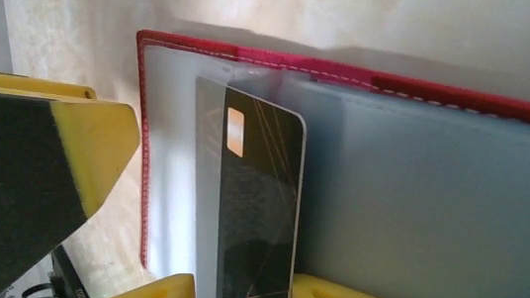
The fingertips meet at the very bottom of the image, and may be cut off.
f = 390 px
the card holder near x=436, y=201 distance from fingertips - 2.0 in
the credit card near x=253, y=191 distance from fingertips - 1.0 in
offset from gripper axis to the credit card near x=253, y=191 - right: 0.1 in and up: 0.8 in
